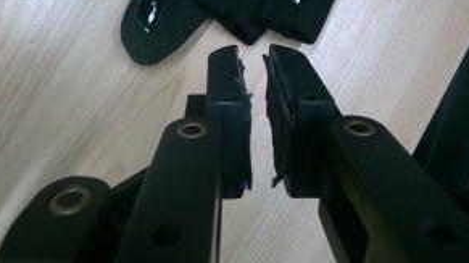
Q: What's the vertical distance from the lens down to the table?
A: ~16.8 cm
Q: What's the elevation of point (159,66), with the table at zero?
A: ~0.0 cm
